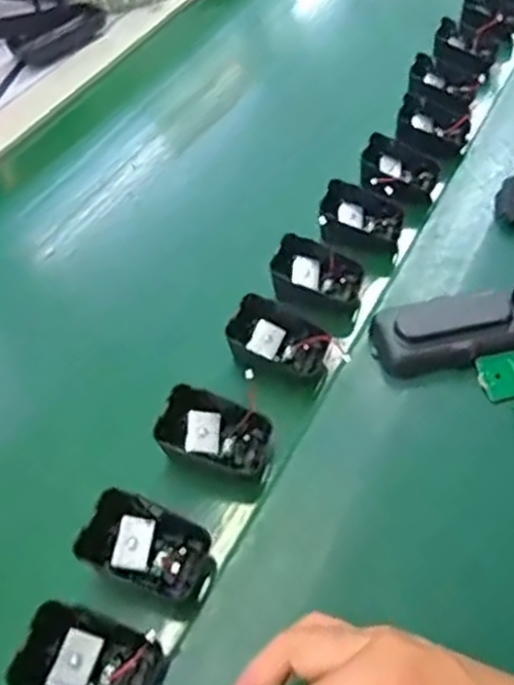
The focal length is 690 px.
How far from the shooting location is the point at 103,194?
638mm

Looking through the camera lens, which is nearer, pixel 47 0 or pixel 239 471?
pixel 239 471

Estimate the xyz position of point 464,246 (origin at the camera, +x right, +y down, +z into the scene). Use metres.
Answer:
(0.169, -0.078, 0.546)

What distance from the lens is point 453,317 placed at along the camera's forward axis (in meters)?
0.481

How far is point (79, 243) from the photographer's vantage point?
599 millimetres

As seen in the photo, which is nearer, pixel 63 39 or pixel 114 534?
pixel 114 534

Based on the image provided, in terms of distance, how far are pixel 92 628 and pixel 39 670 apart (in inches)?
1.24

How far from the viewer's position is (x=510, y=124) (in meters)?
0.613

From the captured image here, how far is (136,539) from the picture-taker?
419 millimetres

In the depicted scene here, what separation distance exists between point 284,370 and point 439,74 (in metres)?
0.367

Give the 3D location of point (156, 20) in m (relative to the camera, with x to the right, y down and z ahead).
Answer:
(-0.122, -0.392, 0.823)

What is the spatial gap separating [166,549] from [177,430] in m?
0.070

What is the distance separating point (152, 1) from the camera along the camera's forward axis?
81.7 centimetres

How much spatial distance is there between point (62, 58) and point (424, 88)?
41.0cm

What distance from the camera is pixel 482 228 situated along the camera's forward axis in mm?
560

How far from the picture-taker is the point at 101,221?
602mm

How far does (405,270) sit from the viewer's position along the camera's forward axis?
52.8cm

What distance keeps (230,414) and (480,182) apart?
0.312 meters

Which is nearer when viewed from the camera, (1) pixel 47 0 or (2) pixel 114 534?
(2) pixel 114 534

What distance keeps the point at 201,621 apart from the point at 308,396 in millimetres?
158

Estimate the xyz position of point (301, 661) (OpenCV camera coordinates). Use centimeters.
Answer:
(2.0, 13.9, 31.6)
